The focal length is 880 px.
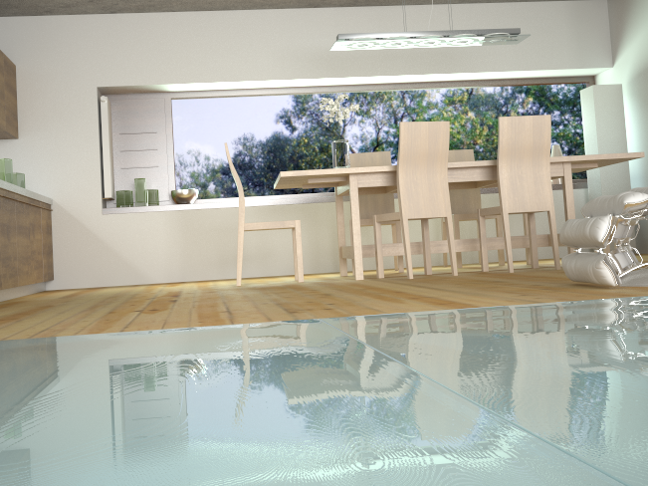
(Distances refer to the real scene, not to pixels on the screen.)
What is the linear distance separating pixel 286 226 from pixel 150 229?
80.5 inches

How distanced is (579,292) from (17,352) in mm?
2193

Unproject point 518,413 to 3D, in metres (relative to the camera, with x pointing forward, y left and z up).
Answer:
(1.24, -0.27, -0.23)

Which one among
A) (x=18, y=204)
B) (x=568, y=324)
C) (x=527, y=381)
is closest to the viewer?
(x=527, y=381)

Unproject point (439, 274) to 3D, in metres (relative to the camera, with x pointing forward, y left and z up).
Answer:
(6.21, -0.80, -0.21)

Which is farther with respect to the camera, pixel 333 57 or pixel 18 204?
pixel 333 57

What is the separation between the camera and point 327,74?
808cm

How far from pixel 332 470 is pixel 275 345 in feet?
4.26

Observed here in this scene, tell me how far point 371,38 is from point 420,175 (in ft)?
4.24

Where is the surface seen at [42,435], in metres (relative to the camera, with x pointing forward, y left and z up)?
(1.27, 0.40, -0.27)

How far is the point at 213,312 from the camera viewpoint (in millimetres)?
3662

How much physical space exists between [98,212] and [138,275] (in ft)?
2.18

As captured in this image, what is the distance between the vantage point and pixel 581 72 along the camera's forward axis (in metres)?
8.62

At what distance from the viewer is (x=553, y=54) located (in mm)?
8392

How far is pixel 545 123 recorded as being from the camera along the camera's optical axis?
581 cm

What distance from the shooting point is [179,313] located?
146 inches

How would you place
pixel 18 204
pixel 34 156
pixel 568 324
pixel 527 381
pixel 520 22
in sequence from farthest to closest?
1. pixel 520 22
2. pixel 34 156
3. pixel 18 204
4. pixel 568 324
5. pixel 527 381

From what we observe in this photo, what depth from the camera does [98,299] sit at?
17.8ft

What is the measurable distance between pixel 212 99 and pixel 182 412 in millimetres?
7203

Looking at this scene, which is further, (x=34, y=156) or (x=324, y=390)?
(x=34, y=156)

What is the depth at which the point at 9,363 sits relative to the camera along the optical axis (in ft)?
7.26

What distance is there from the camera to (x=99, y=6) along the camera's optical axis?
24.8 ft

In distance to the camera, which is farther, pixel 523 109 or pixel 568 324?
pixel 523 109
